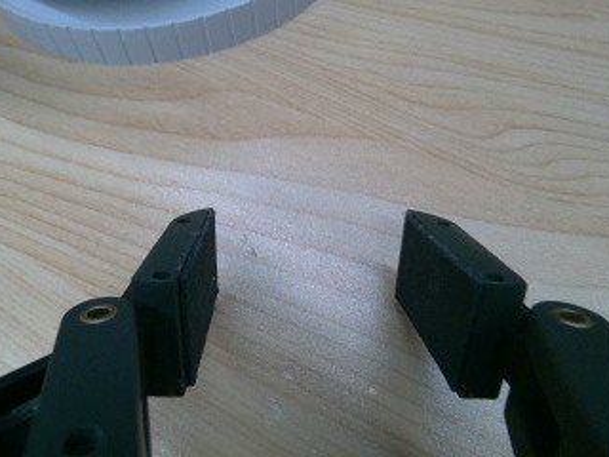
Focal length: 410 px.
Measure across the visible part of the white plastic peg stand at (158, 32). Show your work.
Real size ≈ 10.5 cm
Edge pixels: (14, 32), (269, 32)
Size in the image = 269 - 14 = 255 px
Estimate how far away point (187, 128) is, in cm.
14.2
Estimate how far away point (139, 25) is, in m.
0.149
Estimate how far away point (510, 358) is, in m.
0.070
